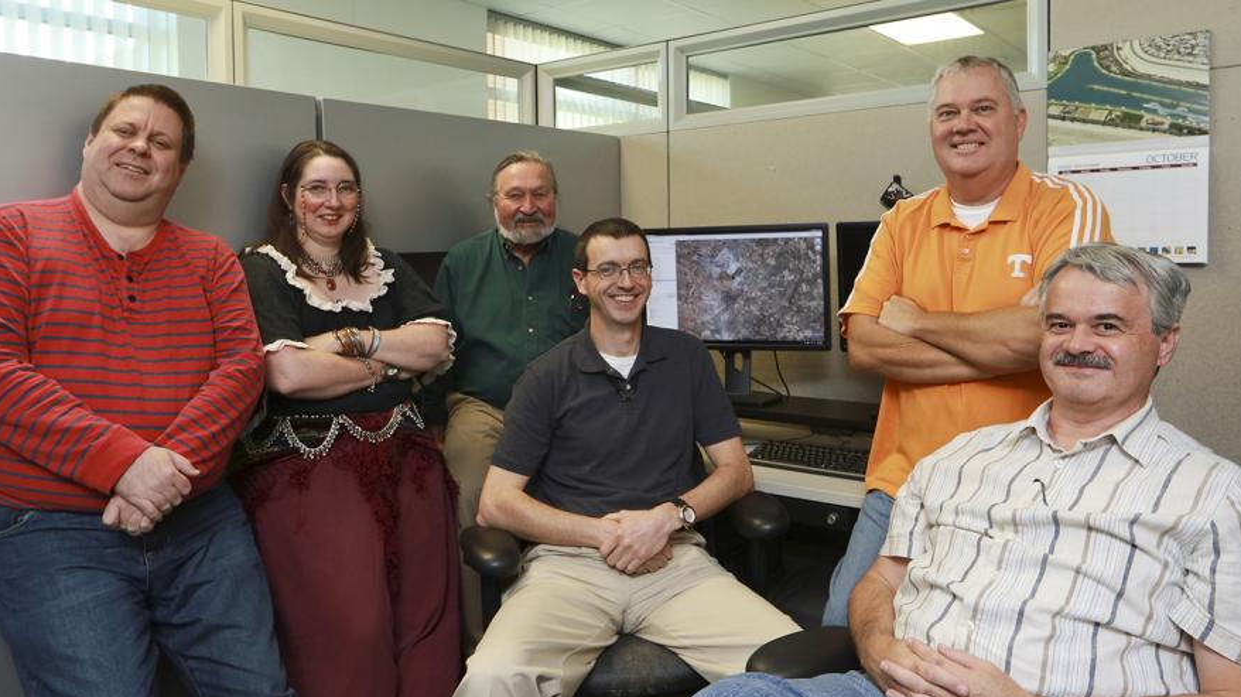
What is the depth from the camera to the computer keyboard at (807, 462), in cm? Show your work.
Opposite edges: (748, 449), (867, 464)
Real size parallel to the image plane ≈ 25.6 cm
Size in pixels = √((867 - 748)² + (464 - 449)²) = 120 px
Focal length ≈ 1080 px
Depth = focal length × real size / size in pixels = 1080 × 25.6 / 120 = 230.4 cm
